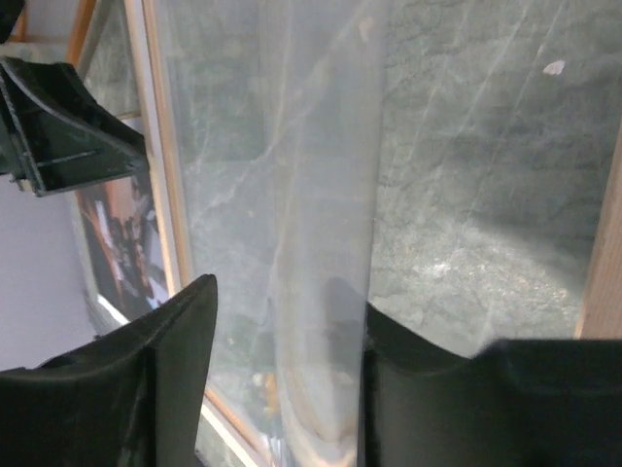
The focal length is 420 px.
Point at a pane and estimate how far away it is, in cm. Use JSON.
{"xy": [508, 68], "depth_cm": 13.5}
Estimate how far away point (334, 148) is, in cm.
20.4
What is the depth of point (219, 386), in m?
0.403
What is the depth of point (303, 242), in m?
0.241
